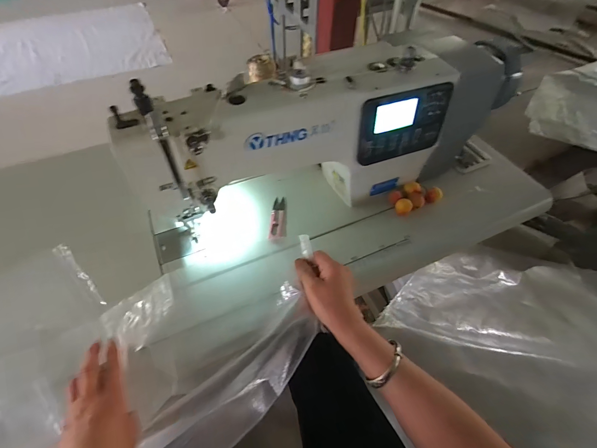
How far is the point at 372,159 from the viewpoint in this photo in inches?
18.89

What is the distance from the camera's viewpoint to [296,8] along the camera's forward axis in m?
1.566

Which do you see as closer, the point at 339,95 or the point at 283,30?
the point at 339,95

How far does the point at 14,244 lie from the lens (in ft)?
1.588

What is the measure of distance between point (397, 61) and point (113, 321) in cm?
52.7

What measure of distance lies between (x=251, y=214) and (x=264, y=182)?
80 mm

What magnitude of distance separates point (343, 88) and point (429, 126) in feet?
0.499

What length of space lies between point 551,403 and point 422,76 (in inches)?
26.37

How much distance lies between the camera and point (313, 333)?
443 millimetres

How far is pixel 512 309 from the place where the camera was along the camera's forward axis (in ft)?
2.585

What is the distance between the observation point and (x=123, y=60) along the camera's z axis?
2178 mm

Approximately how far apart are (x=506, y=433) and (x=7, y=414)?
2.682 feet

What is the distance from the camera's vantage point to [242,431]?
0.447m

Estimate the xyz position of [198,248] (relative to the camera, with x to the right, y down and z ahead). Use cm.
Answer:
(-16.4, 4.0, 52.6)

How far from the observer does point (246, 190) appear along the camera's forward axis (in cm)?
60.2

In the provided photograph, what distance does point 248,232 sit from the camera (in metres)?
0.543

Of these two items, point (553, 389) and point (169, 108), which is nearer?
point (169, 108)

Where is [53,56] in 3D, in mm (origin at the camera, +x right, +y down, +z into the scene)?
(-1675, -1149, 2187)

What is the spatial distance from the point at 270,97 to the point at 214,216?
25.0 cm

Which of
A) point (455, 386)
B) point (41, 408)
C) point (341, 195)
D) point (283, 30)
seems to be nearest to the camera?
point (41, 408)

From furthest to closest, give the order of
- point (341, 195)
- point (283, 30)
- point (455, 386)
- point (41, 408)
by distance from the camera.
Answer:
1. point (283, 30)
2. point (455, 386)
3. point (341, 195)
4. point (41, 408)

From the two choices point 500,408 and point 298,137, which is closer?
point 298,137

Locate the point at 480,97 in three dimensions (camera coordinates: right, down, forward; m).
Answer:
(0.292, -0.202, 0.513)
